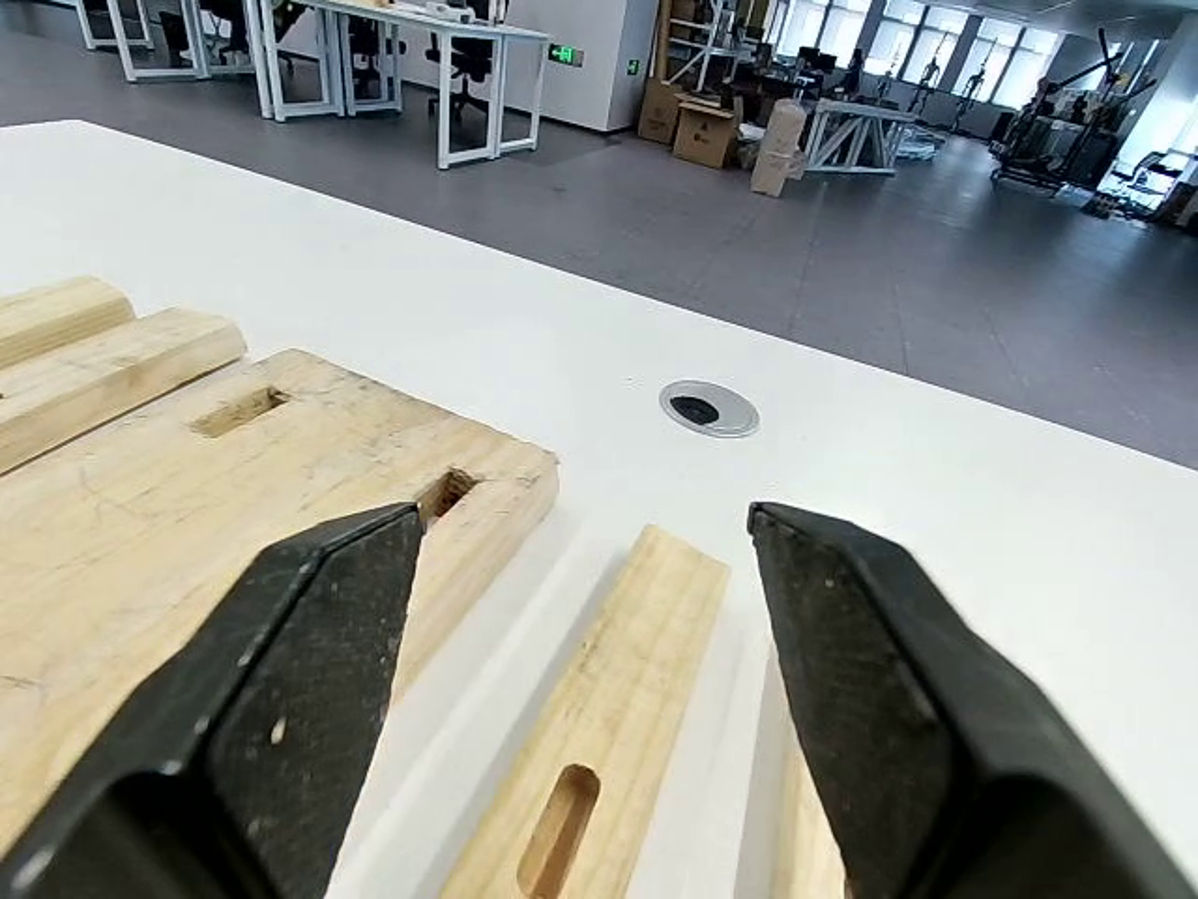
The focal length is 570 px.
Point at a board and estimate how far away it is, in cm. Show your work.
Position in the image: (564, 828)
Endpoints: (543, 708), (662, 774)
Size in pixels = √((662 − 543)² + (774 − 708)²) = 136 px
Actual size ≈ 3.5 cm
Distance from the camera = focal length × actual size / size in pixels = 570 × 3.5 / 136 = 14.7 cm
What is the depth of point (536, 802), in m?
0.137
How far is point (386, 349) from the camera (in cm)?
32.3
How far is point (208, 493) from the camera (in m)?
0.185
